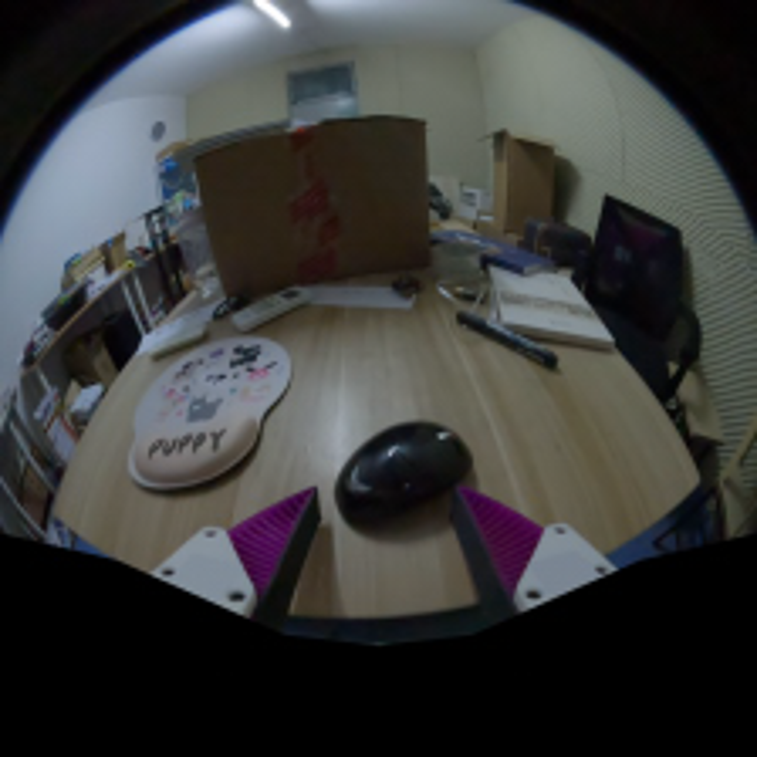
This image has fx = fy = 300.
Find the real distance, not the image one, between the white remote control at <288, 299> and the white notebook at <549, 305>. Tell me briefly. Around 41.0 centimeters.
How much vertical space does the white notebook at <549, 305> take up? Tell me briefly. It stands 1.9 centimeters high.
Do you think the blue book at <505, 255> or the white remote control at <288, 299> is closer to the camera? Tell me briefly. The white remote control sits closer.
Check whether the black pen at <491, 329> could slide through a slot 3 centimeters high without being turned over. Yes
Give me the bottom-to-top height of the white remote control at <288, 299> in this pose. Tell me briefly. I'd say 2.0 centimeters.
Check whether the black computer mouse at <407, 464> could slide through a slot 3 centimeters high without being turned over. No
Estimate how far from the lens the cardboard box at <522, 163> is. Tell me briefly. Close to 144.1 centimeters.
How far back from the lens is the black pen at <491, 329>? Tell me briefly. 34.7 centimeters or so.
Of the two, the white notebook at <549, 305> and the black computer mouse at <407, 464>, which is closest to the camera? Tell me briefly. the black computer mouse
